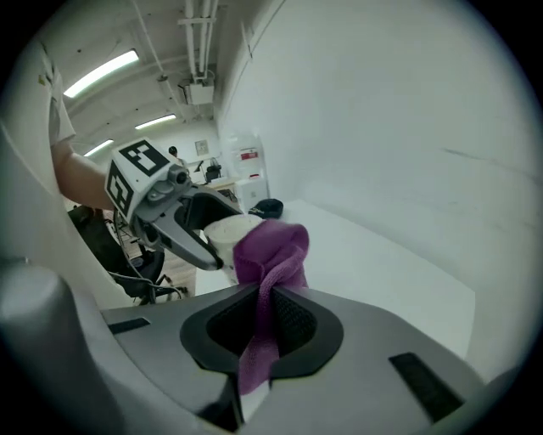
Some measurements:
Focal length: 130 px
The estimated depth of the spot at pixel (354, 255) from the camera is 34.2 cm.
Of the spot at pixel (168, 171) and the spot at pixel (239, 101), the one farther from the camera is the spot at pixel (239, 101).
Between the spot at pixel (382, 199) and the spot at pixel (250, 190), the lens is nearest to the spot at pixel (382, 199).
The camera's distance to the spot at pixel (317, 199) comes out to 69.8 cm.
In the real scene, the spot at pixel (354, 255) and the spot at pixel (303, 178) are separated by 55.3 cm, point to point.
